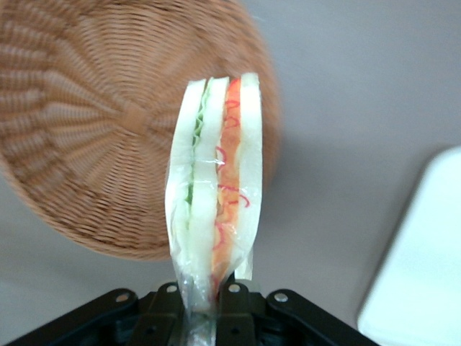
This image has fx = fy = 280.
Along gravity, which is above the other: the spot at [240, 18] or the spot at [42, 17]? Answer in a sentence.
It's the spot at [240, 18].
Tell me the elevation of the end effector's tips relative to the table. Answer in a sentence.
The tips are 16.5 cm up.
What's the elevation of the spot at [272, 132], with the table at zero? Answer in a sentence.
It's 5.8 cm up.
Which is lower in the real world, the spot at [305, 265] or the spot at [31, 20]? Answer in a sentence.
It's the spot at [305, 265].
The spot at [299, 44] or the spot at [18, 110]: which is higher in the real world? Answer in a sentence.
It's the spot at [18, 110].
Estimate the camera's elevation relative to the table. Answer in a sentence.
It's 30.3 cm up.
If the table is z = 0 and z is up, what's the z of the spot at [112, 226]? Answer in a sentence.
It's 3.3 cm up.
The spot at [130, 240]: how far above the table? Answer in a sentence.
It's 4.3 cm up.
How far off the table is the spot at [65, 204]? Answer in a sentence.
Its height is 3.6 cm.
